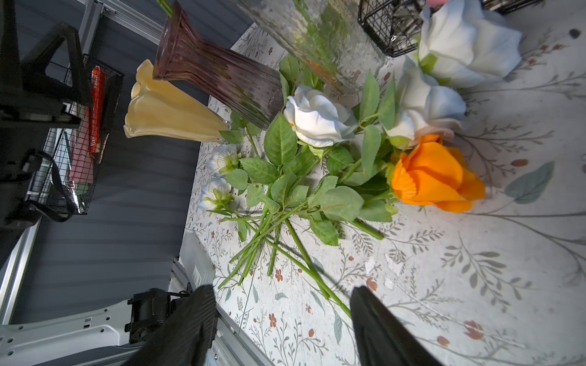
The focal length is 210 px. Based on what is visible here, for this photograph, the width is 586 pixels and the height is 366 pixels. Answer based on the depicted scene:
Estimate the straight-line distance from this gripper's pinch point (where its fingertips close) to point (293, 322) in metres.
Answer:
0.242

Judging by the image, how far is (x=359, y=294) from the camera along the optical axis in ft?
0.274

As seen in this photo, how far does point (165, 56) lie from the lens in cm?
25.0

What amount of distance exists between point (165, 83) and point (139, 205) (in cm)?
45.5

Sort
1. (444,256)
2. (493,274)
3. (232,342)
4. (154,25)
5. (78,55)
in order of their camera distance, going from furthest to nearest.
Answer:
(154,25), (232,342), (78,55), (444,256), (493,274)

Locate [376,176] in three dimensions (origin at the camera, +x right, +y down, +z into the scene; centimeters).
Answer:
(9.9, -0.3, 22.1)

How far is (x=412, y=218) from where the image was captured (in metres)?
0.205

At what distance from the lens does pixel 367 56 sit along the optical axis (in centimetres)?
24.4

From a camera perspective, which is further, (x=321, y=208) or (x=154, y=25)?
(x=154, y=25)

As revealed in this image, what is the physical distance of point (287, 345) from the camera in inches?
11.47

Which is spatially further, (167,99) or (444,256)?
(167,99)

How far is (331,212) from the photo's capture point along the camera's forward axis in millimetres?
233

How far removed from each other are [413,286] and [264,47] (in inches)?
21.54

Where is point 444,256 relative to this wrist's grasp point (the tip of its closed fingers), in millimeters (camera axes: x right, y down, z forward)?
(141, 13, 86)

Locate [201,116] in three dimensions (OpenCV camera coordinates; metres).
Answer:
(-0.183, -0.130, 0.458)

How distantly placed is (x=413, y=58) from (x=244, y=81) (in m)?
0.230

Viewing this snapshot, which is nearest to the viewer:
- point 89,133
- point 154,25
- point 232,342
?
point 232,342

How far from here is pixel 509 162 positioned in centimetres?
16.1

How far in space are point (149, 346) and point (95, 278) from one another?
793mm

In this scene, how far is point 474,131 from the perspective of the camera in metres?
0.181

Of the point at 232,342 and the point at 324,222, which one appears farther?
the point at 232,342

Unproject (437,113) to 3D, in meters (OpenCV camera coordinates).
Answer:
(0.119, -0.048, 0.159)

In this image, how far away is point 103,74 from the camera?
0.519 metres

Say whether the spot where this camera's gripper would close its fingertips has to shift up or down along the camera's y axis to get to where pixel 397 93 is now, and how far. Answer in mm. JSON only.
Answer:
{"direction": "up", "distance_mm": 119}

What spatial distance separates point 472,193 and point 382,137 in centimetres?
7.9

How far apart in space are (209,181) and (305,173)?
0.285m

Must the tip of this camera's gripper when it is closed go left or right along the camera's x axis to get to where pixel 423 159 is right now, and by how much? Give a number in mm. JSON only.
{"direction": "right", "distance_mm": 110}
